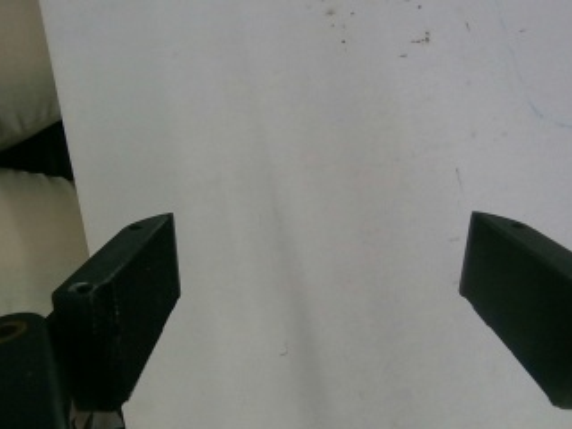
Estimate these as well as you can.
deeper object, the surface at (435, 195) vs the surface at (43, 127)	The surface at (43, 127)
deeper object, the surface at (72, 63) vs the surface at (549, 265)	The surface at (72, 63)
deeper object, the surface at (52, 31) vs the surface at (531, 277)	The surface at (52, 31)
lens-to-surface at (6, 134) distance	0.412 meters
the surface at (52, 31) / the surface at (531, 277) distance	0.288 meters
